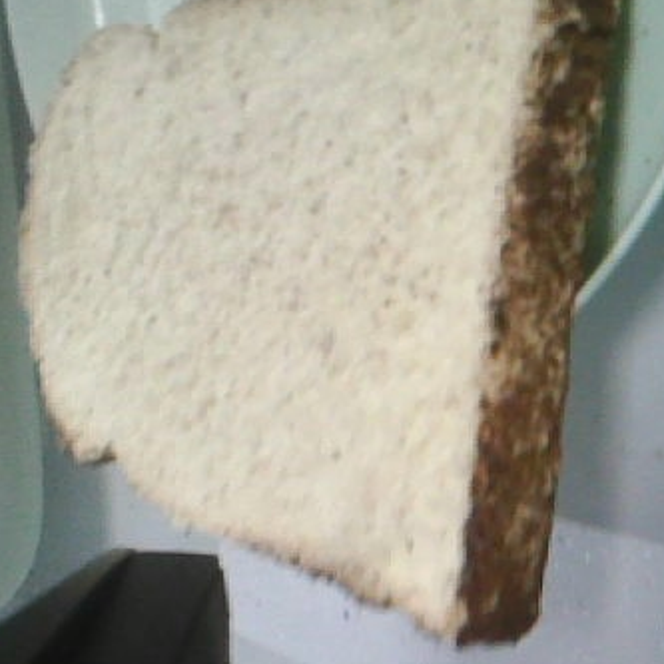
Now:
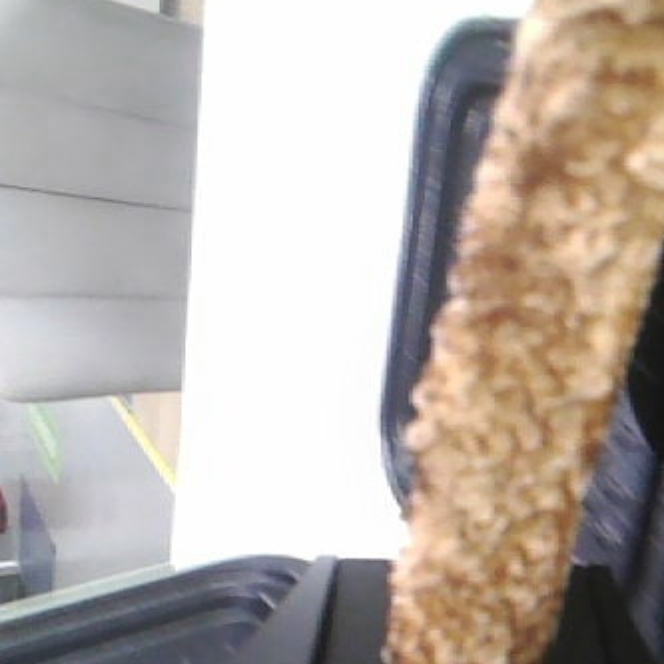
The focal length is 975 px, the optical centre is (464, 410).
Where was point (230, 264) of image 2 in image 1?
out of view
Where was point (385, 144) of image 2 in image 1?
out of view
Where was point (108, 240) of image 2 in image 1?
out of view
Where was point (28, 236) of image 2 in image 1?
out of view
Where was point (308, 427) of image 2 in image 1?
out of view
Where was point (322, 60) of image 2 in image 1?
out of view
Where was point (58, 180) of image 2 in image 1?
out of view
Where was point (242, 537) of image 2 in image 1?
out of view
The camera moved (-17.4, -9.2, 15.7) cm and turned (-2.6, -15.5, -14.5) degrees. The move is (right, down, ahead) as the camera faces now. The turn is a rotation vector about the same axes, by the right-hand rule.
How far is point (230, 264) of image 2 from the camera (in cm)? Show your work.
Match in image 1: out of view, so can't triangulate
Estimated depth ≈ 56.7 cm
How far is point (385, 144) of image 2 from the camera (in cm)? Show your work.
Match in image 1: out of view, so can't triangulate
Estimated depth ≈ 41.0 cm
